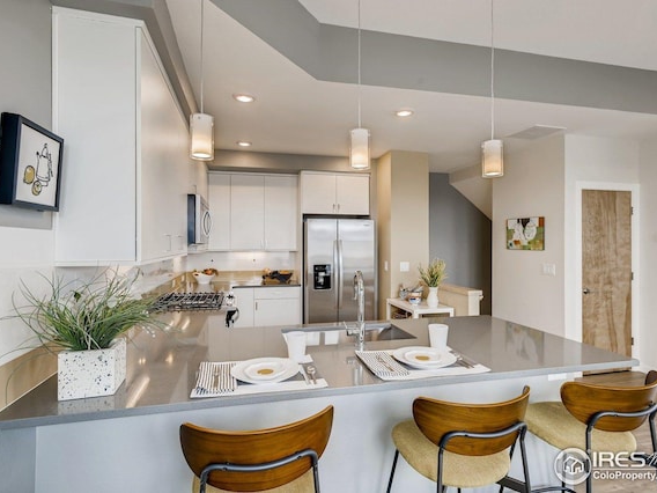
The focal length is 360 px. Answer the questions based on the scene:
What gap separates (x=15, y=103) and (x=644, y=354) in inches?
218

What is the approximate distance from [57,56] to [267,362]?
4.88ft

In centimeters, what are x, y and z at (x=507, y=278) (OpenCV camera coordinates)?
(221, 39, 446)

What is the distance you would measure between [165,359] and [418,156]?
372 centimetres

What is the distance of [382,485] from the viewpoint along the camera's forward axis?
1657 millimetres

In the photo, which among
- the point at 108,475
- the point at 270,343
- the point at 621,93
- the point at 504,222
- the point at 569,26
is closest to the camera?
the point at 108,475

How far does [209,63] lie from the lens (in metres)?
2.24

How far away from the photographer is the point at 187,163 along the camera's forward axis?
283 centimetres

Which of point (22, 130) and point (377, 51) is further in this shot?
point (377, 51)

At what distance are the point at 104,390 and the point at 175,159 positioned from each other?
4.91 ft

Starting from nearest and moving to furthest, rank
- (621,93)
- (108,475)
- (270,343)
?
1. (108,475)
2. (270,343)
3. (621,93)

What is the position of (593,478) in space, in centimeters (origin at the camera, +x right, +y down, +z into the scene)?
(158, 138, 215)

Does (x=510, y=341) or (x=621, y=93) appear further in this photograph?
(x=621, y=93)

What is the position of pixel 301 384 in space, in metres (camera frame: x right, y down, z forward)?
(-0.10, 0.50, 1.30)

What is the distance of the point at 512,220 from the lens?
4.38 meters

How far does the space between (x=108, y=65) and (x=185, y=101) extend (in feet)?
3.46

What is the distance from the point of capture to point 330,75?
8.05 ft

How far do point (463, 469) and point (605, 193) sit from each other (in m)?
3.82

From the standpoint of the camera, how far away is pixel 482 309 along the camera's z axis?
19.4ft

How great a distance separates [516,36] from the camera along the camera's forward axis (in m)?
2.58

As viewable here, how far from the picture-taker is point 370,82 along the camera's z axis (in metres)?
2.52

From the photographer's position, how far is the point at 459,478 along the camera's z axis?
126 cm
